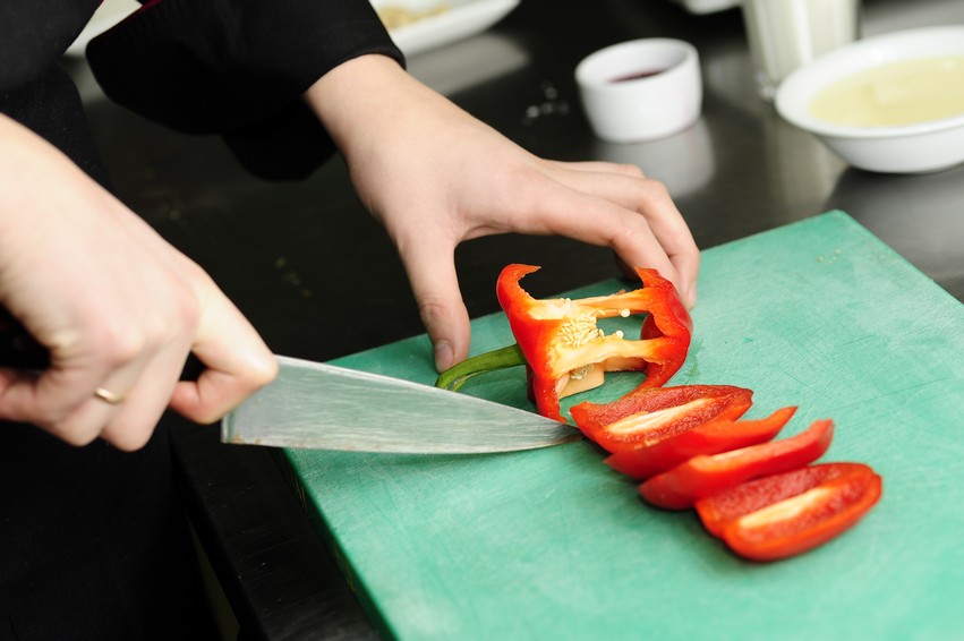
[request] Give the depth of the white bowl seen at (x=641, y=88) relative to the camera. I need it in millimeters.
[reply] 1026 millimeters.
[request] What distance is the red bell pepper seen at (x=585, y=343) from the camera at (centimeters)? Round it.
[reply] 76 centimeters.
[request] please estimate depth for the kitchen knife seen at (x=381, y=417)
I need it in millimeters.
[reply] 712 millimeters.
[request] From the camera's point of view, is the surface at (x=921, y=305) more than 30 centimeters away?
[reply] Yes.
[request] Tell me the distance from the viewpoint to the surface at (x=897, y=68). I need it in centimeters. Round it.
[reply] 96 centimeters.
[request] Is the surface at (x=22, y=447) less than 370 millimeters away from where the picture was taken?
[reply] No.
